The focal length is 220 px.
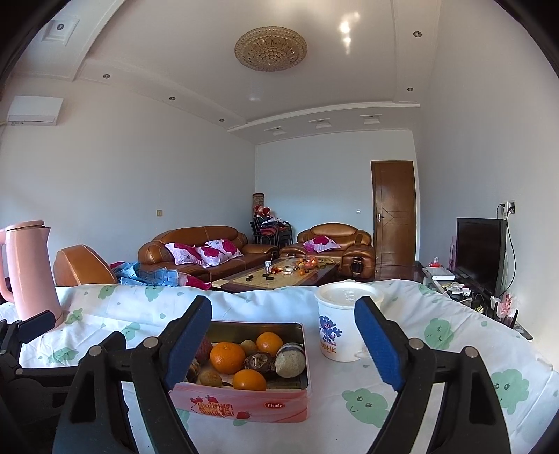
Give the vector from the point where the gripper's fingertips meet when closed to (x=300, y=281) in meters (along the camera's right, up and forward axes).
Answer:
(0.155, -0.301, 1.611)

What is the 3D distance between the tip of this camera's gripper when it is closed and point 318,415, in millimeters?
157

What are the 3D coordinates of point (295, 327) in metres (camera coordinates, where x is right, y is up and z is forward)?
(0.020, -0.132, 0.306)

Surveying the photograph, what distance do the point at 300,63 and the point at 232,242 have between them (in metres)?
2.976

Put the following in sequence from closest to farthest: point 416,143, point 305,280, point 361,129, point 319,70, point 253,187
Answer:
point 305,280, point 319,70, point 416,143, point 361,129, point 253,187

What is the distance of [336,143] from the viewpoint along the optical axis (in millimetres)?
4149

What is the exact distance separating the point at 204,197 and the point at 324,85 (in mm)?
2686

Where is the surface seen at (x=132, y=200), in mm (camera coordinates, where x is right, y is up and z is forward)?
(-1957, 526, 2275)

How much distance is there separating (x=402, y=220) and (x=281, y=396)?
4417 millimetres

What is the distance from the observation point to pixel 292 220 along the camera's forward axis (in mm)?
4619

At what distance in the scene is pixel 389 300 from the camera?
1.202ft

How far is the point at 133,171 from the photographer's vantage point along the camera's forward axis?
225.2cm

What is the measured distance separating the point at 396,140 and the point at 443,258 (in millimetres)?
2652

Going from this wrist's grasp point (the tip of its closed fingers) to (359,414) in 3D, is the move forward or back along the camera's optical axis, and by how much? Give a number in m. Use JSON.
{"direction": "forward", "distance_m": 0.032}

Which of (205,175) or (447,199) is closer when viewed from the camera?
(447,199)

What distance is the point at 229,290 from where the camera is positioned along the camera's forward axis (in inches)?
63.72

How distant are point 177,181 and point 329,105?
2.842 m

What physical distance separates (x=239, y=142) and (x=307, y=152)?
1530 mm

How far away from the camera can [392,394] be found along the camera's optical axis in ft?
0.581

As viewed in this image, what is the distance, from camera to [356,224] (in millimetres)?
4125

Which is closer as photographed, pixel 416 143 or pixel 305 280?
pixel 305 280

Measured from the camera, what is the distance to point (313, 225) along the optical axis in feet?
14.594

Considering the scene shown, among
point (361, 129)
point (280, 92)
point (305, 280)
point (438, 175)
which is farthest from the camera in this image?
point (361, 129)

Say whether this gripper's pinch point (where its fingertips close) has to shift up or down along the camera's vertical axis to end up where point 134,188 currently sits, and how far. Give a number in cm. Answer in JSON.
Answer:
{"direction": "up", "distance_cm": 73.1}

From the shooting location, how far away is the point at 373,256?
3171 mm

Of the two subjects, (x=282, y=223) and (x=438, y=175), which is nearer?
(x=438, y=175)

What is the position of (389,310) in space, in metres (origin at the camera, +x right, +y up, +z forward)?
(0.195, -0.126, 0.340)
